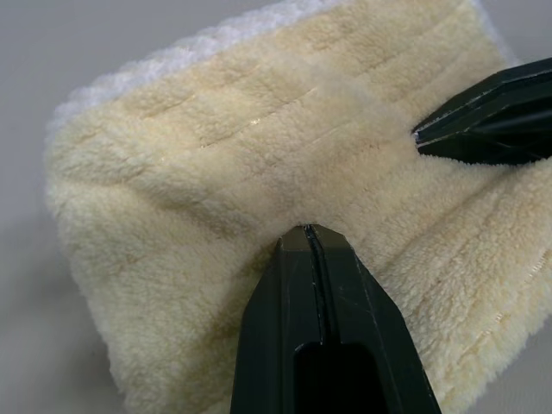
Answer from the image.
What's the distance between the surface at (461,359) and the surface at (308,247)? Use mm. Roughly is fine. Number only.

46

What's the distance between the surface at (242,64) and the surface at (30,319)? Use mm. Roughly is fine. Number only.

86

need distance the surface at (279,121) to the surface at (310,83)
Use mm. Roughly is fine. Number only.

17

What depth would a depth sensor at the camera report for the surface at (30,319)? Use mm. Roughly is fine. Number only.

82

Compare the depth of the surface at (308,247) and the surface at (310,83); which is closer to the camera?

surface at (308,247)

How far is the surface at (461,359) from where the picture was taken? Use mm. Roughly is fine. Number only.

80

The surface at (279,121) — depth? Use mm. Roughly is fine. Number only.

96

